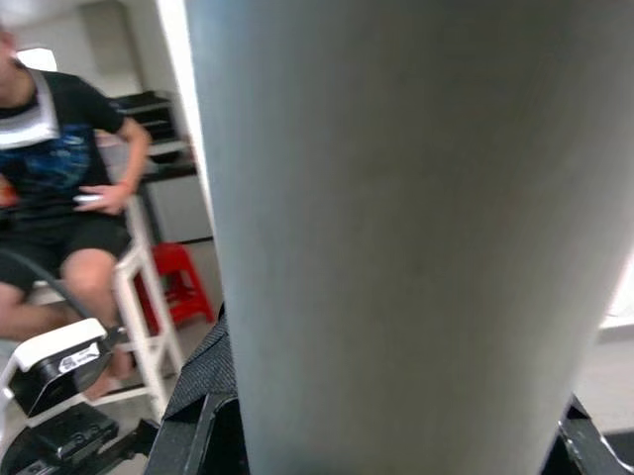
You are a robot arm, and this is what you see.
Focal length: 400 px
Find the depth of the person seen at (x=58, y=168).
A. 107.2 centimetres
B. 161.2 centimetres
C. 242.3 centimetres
A
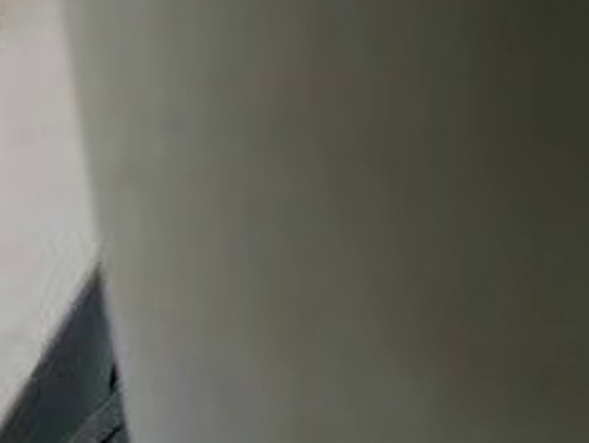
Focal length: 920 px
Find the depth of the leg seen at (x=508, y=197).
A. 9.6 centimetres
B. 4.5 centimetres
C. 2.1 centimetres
B
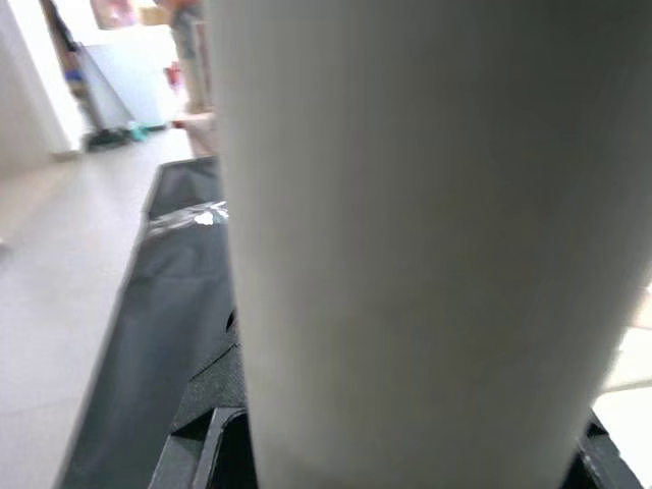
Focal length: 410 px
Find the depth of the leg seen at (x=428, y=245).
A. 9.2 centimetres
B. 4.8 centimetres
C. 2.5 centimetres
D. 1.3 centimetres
B
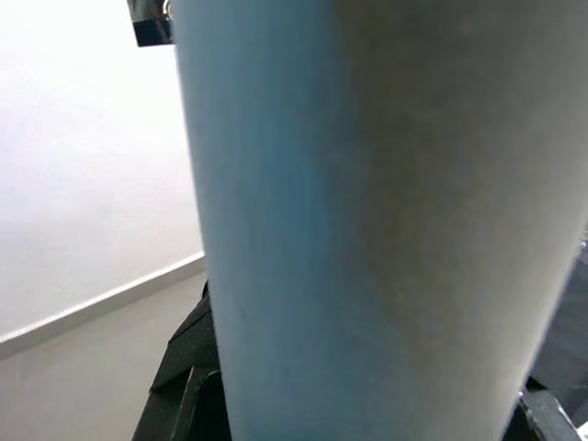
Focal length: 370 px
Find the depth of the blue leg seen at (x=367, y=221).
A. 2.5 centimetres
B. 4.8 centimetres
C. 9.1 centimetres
B
